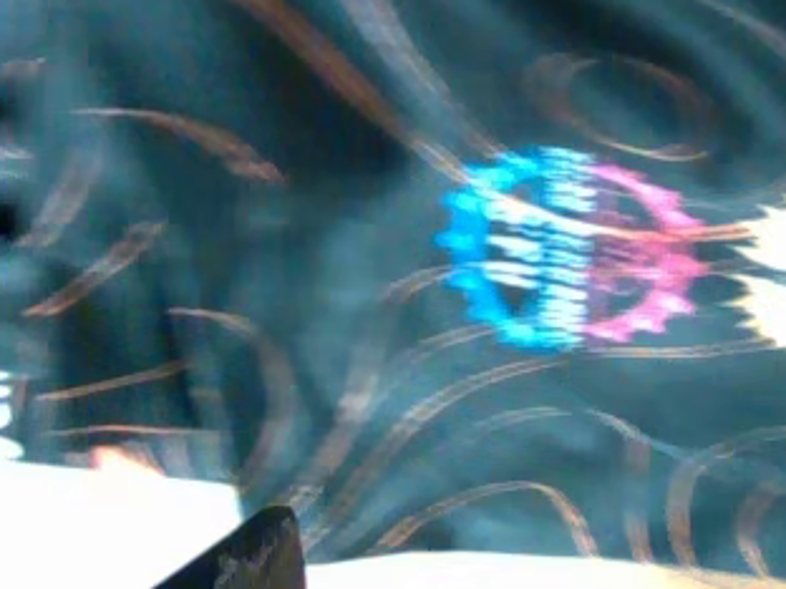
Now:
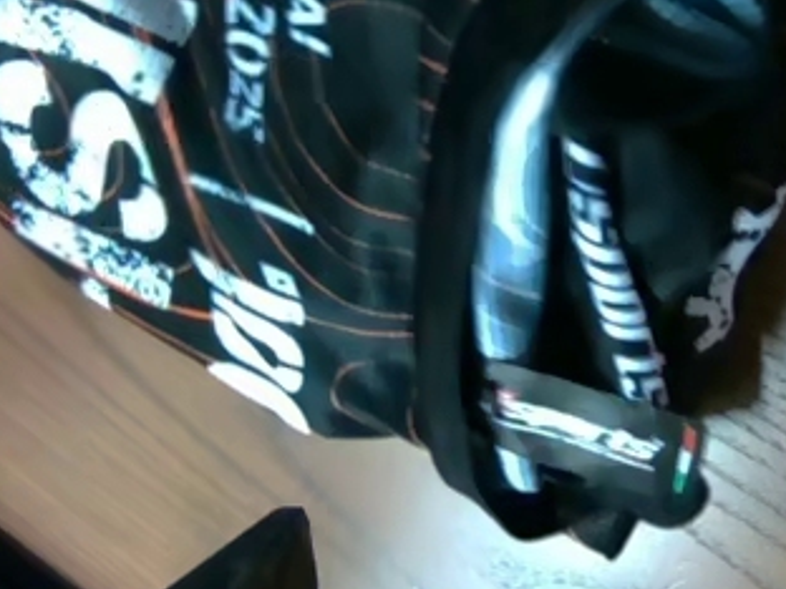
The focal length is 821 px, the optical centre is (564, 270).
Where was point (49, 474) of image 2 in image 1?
out of view
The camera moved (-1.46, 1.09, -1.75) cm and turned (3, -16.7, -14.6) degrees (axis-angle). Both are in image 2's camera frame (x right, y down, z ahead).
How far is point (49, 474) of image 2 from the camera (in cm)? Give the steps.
In image 1: out of view, so can't triangulate
Depth by eye: about 32.5 cm
